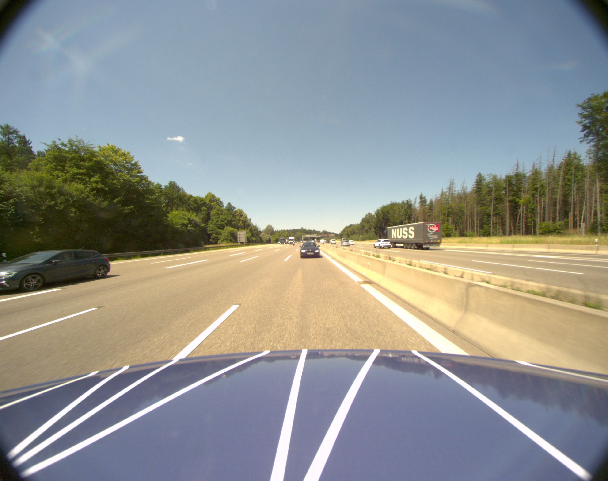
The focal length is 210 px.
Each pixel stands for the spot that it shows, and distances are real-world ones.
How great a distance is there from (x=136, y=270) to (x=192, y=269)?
4121 millimetres

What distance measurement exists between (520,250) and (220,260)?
33939 mm

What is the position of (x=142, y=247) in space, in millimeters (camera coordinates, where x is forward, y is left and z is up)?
(32096, 24380, -645)

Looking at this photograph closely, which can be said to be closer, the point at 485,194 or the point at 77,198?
the point at 77,198

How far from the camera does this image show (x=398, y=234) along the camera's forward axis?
38322mm

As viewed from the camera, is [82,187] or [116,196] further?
[116,196]

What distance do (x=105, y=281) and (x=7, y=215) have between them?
1731cm

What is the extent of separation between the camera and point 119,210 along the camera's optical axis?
25.7 meters

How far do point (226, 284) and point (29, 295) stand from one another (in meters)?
6.90

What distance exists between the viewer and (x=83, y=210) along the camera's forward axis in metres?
22.0

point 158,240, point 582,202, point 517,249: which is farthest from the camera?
point 582,202

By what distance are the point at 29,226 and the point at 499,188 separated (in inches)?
3963

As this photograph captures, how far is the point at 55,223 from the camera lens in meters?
20.2

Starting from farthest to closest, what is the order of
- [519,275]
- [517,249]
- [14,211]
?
[517,249], [14,211], [519,275]

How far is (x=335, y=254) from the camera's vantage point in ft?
62.0

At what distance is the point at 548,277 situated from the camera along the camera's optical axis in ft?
29.6

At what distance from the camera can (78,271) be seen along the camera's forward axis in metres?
9.26

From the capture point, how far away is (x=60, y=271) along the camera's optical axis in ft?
28.2

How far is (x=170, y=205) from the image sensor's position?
57.4m

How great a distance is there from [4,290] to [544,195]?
101151 mm

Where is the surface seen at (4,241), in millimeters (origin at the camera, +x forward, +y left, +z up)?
(17623, 24836, 133)

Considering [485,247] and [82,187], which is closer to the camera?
[82,187]

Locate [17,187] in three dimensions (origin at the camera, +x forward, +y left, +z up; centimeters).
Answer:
(1859, 2504, 478)
